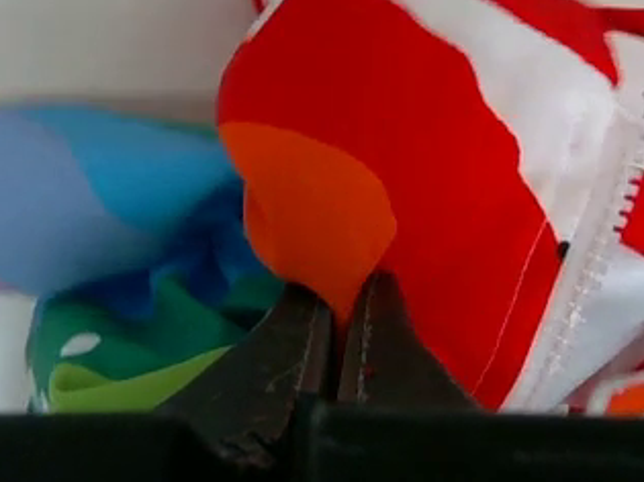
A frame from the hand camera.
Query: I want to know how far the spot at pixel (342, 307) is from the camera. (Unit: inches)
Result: 4.8 in
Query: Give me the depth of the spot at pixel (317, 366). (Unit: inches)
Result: 3.8 in
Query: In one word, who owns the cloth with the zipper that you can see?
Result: Unknown
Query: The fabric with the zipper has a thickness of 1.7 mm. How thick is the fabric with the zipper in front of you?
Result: It is 1.7 mm thick.
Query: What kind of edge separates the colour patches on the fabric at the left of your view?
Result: The blue and green patches meet along smooth, curved edges.
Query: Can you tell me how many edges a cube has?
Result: Twelve edges
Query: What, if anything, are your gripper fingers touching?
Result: They are pinching a fold of orange and red fabric.
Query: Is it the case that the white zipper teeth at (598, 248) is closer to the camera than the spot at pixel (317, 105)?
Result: no
